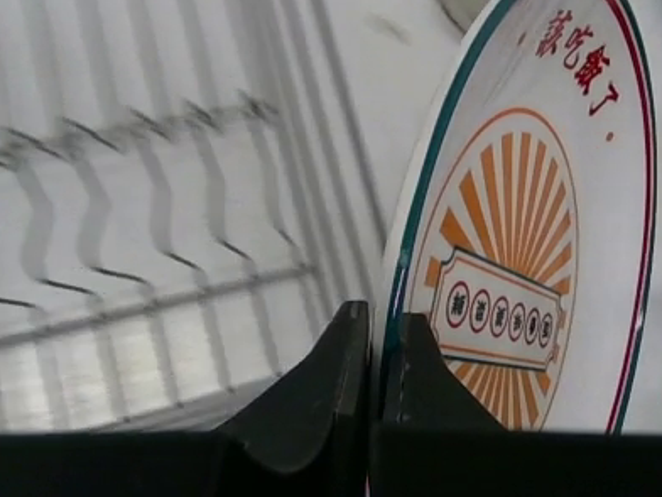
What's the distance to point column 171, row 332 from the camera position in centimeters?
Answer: 43.0 cm.
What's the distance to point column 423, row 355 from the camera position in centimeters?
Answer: 10.8 cm.
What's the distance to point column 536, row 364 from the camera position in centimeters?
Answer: 21.8 cm.
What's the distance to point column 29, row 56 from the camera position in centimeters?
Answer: 45.3 cm.
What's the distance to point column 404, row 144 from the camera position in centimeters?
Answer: 48.5 cm.
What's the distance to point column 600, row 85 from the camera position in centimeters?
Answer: 21.0 cm.
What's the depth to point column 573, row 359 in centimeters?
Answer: 23.9 cm.
